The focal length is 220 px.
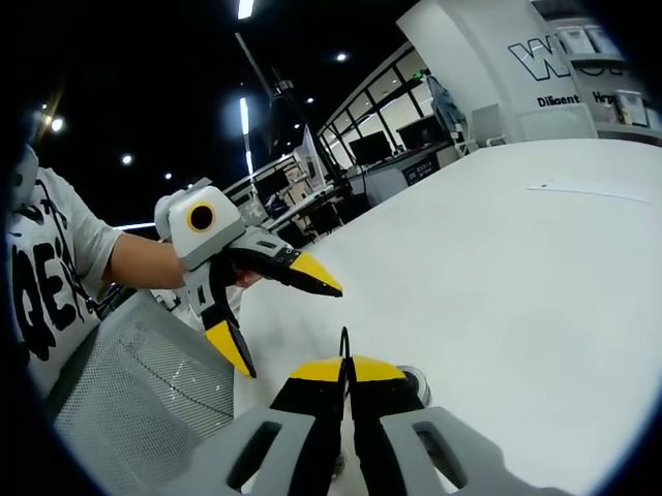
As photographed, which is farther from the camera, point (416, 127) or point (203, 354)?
point (416, 127)

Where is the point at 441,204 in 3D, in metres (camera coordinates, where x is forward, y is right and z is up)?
(0.436, 0.219, 0.110)

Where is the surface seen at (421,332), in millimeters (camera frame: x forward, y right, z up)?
(182, 73, -71)

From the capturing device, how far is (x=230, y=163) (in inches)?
136.97

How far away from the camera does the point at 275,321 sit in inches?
13.10

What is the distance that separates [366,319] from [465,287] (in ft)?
0.37

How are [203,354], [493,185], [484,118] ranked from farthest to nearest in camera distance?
[484,118] > [493,185] > [203,354]

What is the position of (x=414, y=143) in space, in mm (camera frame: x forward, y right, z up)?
(2194, 842, 1277)

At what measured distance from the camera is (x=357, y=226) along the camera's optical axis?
594 mm

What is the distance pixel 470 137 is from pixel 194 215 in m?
2.13

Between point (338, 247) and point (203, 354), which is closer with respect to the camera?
point (203, 354)

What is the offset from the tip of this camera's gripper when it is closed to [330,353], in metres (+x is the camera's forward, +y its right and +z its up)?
(0.088, -0.015, -0.043)

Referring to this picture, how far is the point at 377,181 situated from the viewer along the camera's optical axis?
2020 mm

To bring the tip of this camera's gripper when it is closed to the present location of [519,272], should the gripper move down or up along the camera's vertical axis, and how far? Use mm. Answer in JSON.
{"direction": "up", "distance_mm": 44}

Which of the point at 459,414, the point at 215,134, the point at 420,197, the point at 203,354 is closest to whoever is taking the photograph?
the point at 459,414

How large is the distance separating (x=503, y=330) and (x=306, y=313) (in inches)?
10.07

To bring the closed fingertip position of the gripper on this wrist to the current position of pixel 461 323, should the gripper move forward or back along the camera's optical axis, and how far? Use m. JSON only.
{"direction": "forward", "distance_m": 0.038}

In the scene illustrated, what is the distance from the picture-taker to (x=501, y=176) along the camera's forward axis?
0.41 metres

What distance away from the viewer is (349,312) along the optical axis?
26.6cm

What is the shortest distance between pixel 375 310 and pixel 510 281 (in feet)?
0.50

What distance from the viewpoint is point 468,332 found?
0.500ft

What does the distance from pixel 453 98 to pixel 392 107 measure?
145.0cm

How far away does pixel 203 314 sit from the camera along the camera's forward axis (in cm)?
15.4

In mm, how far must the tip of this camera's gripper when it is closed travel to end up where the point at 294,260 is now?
95

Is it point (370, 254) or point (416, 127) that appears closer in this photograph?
point (370, 254)

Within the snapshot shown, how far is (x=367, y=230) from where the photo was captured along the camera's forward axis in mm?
521

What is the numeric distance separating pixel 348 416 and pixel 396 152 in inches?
96.74
